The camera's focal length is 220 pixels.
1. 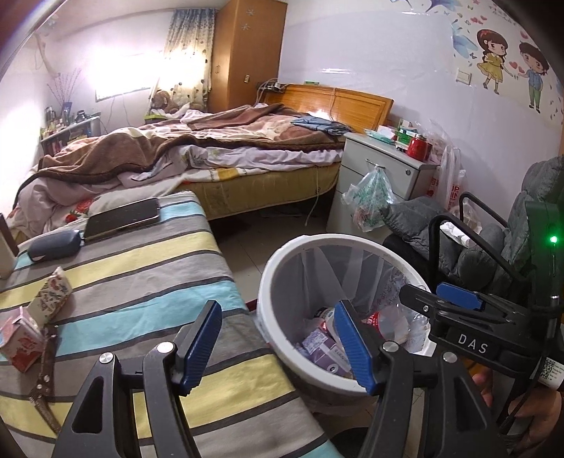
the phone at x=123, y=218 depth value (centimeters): 31.2
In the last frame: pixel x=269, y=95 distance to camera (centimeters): 195.2
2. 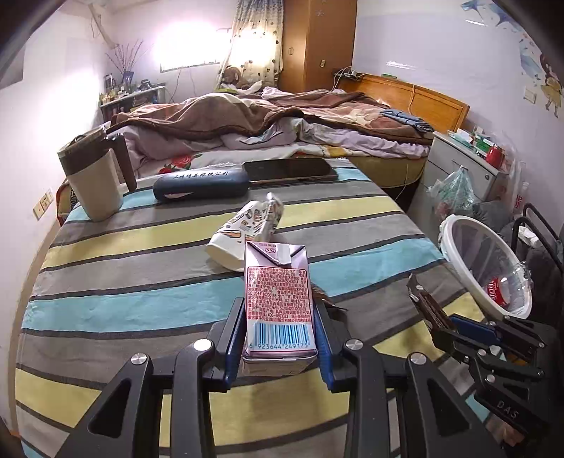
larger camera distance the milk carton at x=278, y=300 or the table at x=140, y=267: table
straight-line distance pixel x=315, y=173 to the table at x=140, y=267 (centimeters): 29.9
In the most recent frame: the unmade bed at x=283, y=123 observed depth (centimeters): 77.6
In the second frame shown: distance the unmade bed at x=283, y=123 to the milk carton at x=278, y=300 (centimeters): 80.8
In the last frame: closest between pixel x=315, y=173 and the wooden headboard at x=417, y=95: pixel x=315, y=173
